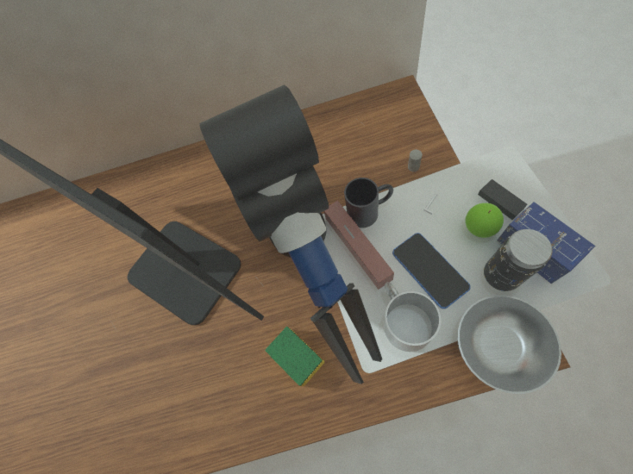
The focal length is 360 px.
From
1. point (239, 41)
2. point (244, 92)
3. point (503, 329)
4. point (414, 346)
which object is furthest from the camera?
point (244, 92)

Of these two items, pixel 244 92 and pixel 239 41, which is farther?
pixel 244 92

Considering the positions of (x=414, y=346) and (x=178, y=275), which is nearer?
(x=414, y=346)

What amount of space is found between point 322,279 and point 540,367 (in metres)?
0.420

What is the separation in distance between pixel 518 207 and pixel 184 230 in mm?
712

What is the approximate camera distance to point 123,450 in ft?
2.173

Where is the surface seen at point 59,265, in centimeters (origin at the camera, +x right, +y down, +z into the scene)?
(-60.0, 6.8, 84.8)

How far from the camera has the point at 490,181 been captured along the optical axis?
75.5 centimetres

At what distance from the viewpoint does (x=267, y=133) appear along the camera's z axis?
0.367 meters

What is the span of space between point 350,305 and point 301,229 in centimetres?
14.8

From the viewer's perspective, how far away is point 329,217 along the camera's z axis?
0.749m

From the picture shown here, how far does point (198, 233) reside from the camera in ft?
2.683

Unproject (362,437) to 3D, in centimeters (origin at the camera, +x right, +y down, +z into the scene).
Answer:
(15.6, 68.3, 122.2)

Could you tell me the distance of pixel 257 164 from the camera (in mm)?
374

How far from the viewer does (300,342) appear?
658 mm

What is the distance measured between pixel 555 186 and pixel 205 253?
143.4 cm

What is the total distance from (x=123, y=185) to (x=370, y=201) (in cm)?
61.9

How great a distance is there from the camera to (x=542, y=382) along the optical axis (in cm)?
57.7

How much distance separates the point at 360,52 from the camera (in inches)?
32.69

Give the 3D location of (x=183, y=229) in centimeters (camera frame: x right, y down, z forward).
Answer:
(-30.4, -1.6, 82.7)

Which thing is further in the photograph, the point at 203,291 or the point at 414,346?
the point at 203,291

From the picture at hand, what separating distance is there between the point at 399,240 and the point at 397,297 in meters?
0.162

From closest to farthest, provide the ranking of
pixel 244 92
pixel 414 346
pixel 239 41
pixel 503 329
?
pixel 414 346, pixel 503 329, pixel 239 41, pixel 244 92
